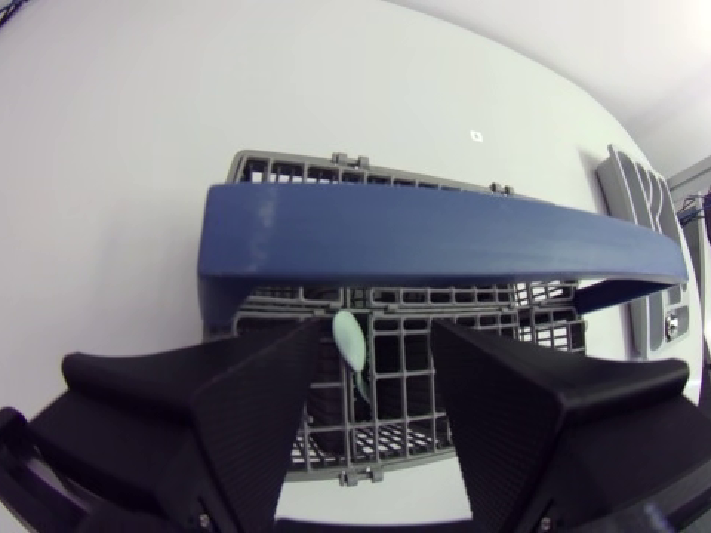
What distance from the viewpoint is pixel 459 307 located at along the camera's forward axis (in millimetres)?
162

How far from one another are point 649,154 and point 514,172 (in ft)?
3.357

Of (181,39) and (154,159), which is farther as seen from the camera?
(181,39)

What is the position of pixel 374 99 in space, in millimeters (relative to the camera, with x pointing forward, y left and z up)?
(338, -19, 184)

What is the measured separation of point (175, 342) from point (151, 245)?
7.9 centimetres

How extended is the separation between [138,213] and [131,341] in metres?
0.102

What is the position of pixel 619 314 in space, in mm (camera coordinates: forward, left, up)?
(387, -394, -82)

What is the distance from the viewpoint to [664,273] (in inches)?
2.89

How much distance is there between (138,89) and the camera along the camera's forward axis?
25.5cm

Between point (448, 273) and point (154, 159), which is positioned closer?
point (448, 273)

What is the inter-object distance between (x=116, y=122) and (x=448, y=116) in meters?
0.372

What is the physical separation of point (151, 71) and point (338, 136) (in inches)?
8.72

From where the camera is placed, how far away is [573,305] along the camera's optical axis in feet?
0.610

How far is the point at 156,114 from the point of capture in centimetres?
25.6

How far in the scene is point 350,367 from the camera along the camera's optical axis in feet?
0.442

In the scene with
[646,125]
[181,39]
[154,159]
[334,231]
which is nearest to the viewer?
[334,231]

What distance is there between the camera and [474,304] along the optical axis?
0.540 ft

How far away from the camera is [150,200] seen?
0.239m

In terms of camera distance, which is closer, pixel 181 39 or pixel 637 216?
pixel 181 39

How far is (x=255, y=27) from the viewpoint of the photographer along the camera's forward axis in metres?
0.318

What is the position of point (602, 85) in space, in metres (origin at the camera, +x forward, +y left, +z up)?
(0.565, -0.600, 0.435)

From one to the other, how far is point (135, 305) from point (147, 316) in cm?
1.3

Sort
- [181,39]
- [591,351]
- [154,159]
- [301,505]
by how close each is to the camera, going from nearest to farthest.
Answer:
[301,505] < [154,159] < [181,39] < [591,351]
